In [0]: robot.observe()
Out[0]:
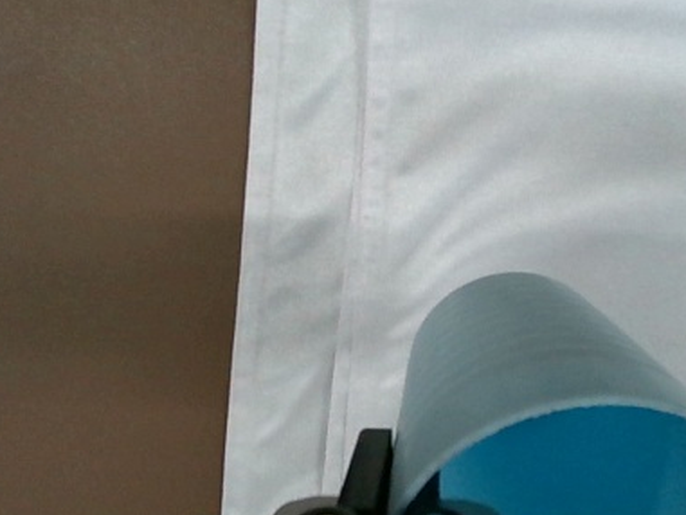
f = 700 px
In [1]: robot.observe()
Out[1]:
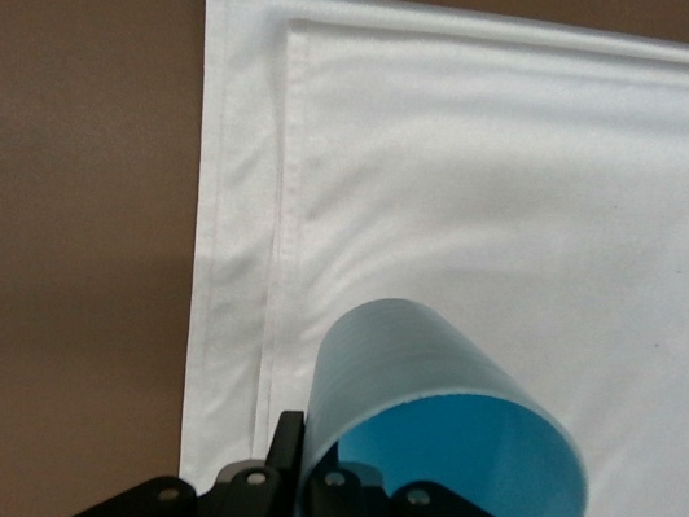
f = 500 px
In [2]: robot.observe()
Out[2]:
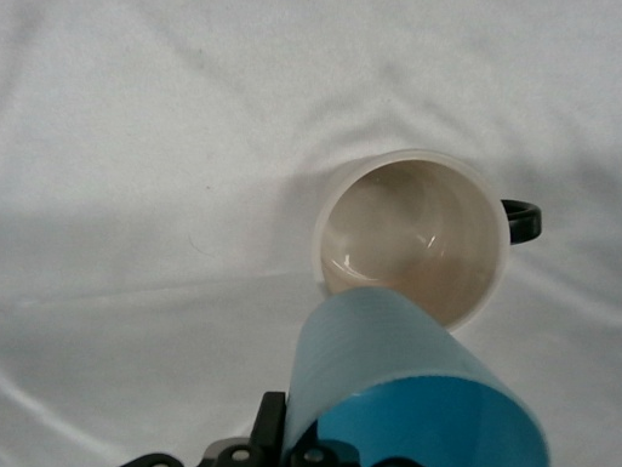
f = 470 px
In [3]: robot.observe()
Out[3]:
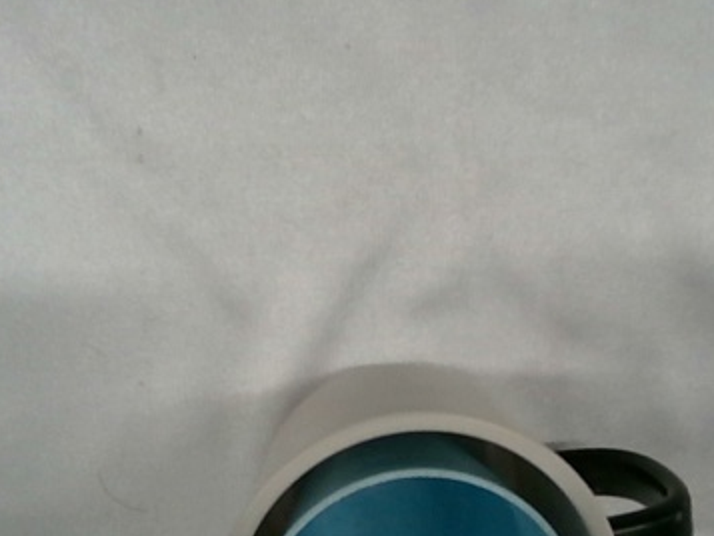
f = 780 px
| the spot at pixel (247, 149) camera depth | 0.245 m |
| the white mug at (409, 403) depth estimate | 0.222 m |
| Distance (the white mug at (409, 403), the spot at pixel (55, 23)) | 0.154 m |
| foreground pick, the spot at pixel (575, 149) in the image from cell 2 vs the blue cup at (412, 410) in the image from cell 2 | the blue cup at (412, 410) in the image from cell 2 |
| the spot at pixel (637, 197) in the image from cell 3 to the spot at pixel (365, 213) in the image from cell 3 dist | 0.088 m |
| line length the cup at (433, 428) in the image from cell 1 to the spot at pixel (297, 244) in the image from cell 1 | 0.124 m |
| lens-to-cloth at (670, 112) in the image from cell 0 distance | 0.265 m |
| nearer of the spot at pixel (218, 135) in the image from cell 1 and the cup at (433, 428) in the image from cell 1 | the cup at (433, 428) in the image from cell 1 |
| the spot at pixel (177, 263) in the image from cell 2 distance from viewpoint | 0.299 m |
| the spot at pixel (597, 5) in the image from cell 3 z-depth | 0.244 m |
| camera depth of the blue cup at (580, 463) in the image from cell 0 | 0.192 m |
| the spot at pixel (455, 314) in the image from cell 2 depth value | 0.246 m |
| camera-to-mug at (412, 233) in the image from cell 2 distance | 0.297 m |
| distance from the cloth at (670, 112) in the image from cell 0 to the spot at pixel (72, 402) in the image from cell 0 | 0.272 m |
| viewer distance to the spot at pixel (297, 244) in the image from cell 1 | 0.276 m |
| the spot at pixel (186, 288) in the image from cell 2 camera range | 0.302 m |
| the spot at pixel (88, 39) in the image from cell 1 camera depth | 0.248 m |
